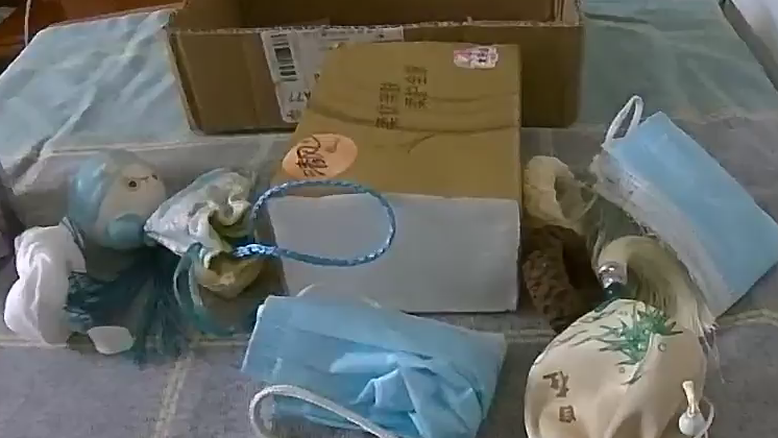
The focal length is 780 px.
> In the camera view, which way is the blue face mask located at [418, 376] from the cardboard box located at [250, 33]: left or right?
right
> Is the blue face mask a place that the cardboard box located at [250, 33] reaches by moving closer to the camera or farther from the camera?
closer
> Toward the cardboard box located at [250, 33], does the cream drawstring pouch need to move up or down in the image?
up
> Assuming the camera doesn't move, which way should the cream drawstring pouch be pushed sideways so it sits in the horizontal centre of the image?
left
